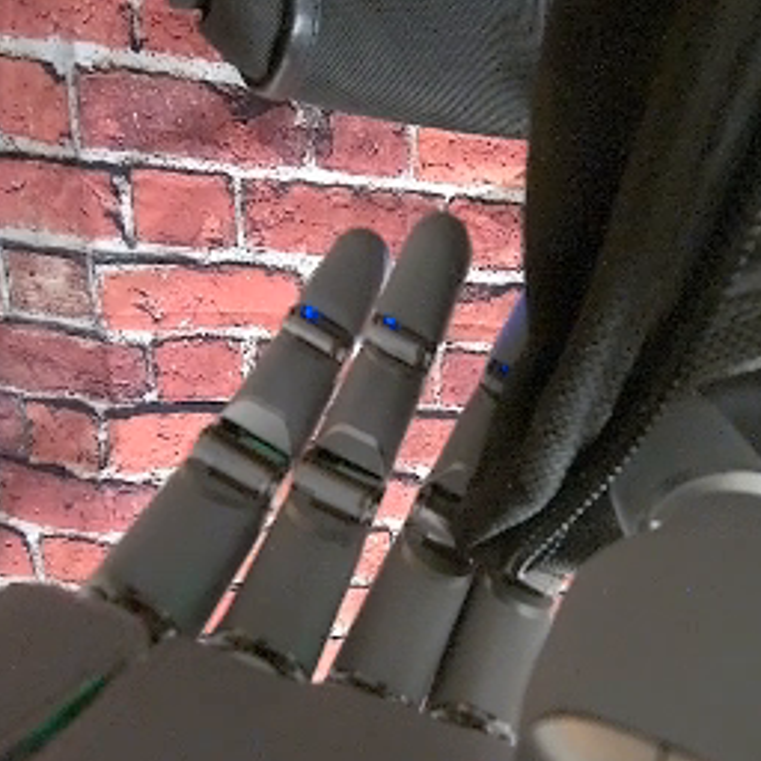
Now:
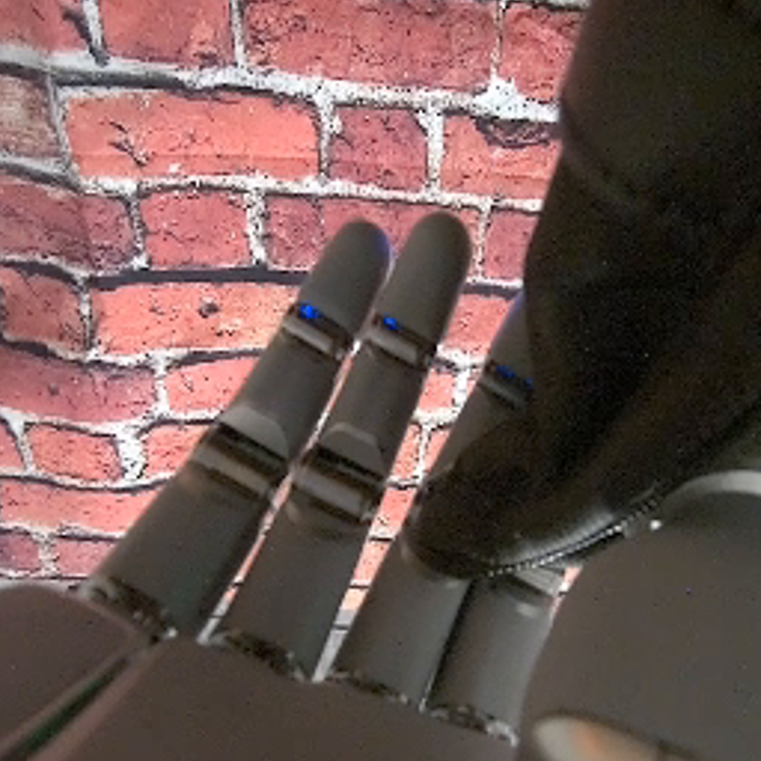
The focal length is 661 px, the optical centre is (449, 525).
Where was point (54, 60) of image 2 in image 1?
[95, 245]
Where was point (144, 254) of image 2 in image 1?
[155, 390]
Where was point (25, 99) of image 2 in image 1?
[68, 273]
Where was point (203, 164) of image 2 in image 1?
[208, 320]
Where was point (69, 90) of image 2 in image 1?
[104, 266]
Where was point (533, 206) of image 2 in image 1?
[480, 346]
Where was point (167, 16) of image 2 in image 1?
[185, 213]
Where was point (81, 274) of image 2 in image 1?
[101, 407]
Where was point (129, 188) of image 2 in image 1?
[146, 339]
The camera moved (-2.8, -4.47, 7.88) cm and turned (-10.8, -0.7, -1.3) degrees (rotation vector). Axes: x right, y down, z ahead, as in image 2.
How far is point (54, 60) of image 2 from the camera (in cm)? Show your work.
Same point in image 1: (95, 245)
Lens distortion: small, but non-square pixels can throw off triangulation
Depth ≈ 46.5 cm
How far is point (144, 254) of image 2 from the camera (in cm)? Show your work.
Same point in image 1: (155, 390)
Lens distortion: small, but non-square pixels can throw off triangulation
Depth ≈ 55.5 cm
